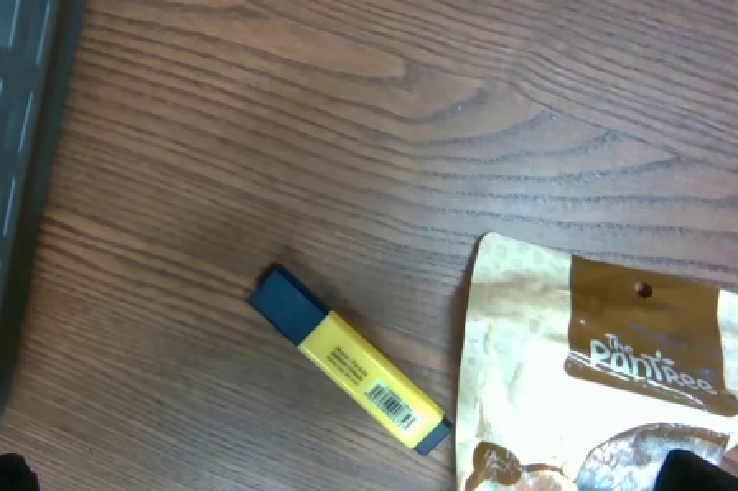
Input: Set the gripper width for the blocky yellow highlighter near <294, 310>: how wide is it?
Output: 2.4cm.
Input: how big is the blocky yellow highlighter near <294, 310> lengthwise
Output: 11.5cm.
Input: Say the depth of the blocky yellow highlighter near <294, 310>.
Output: 25.1cm.
